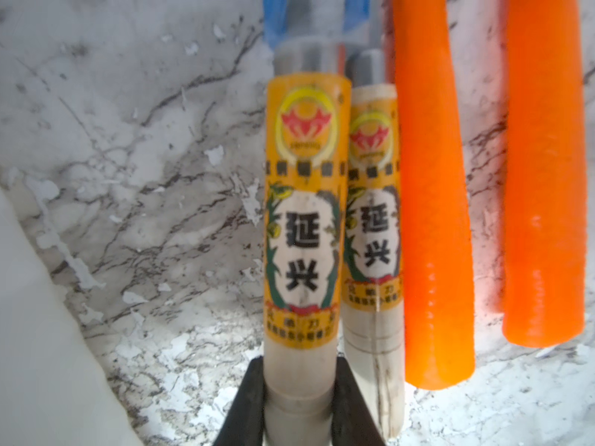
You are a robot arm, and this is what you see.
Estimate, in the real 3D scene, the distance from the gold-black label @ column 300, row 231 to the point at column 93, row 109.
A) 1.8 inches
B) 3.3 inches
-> B) 3.3 inches
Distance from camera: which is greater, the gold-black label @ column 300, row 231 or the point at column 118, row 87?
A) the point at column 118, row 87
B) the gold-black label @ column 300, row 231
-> A) the point at column 118, row 87
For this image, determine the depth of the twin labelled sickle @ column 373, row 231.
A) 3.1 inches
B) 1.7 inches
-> A) 3.1 inches
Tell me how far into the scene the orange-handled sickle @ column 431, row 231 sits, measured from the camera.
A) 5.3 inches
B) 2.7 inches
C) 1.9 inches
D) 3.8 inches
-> D) 3.8 inches
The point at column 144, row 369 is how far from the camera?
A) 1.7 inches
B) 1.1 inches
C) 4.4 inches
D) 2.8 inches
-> C) 4.4 inches
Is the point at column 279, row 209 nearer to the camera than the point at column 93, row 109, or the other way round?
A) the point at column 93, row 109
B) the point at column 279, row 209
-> B) the point at column 279, row 209
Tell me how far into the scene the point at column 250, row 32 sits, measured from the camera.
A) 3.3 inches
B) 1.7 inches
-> A) 3.3 inches
